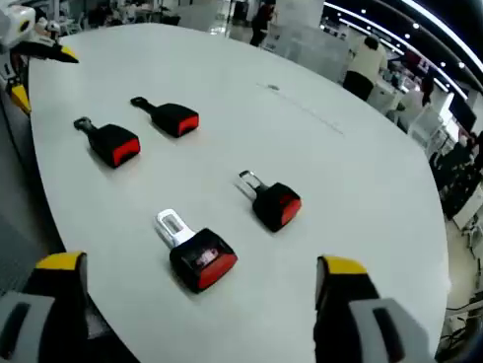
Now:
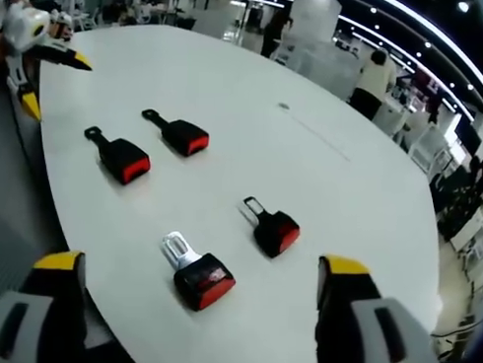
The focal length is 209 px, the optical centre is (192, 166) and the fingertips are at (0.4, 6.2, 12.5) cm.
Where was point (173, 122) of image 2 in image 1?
[162, 106]
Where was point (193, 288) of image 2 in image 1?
[191, 267]
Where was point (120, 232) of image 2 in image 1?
[112, 215]
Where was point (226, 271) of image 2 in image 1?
[226, 247]
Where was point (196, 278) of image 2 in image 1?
[194, 256]
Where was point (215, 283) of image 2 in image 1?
[215, 261]
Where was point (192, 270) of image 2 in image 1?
[189, 248]
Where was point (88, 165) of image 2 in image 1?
[78, 154]
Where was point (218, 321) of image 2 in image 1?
[219, 302]
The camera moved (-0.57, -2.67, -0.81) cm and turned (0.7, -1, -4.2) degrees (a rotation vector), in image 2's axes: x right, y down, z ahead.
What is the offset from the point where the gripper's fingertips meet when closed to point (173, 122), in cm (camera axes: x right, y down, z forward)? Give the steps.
Match in image 1: (162, 106)
Lens distortion: too large to triangulate
Depth ≈ 35.3 cm
Right of the camera ≈ -3.2 cm
Down from the camera ≈ -7.6 cm
Offset = (right, down, depth) - fingertips = (-3.2, -7.6, 35.3) - (0.4, 6.2, 12.5) = (-3.6, -13.8, 22.8) cm
If I closed now, would that point be between the fingertips? no
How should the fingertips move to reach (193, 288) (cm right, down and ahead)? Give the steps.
Match in image 1: (191, 267)
Lens distortion: too large to triangulate
Depth ≈ 16.8 cm
Right of the camera ≈ 0.1 cm
Down from the camera ≈ 11.1 cm
Offset = (right, down, depth) - fingertips = (0.1, 11.1, 16.8) - (0.4, 6.2, 12.5) = (-0.3, 4.9, 4.3) cm
If I closed now, would that point be between the fingertips? no
